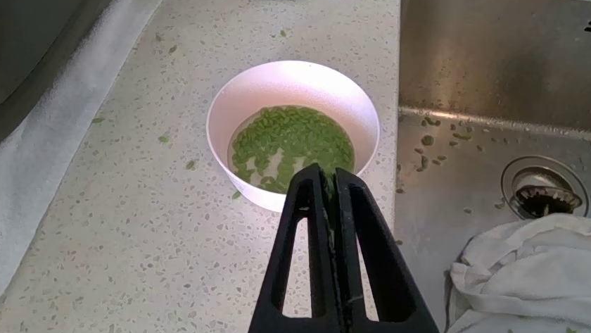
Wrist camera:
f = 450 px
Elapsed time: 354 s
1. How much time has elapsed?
The elapsed time is 354 s.
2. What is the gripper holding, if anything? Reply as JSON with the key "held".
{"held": null}
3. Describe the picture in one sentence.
A black gripper reaches toward a white bowl with green bits in liquid on a speckled counter, next to a metal sink with a white cloth in it.
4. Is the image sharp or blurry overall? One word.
Blurry
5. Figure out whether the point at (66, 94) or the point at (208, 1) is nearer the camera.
the point at (66, 94)
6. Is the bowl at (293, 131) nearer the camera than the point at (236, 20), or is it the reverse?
the bowl at (293, 131)
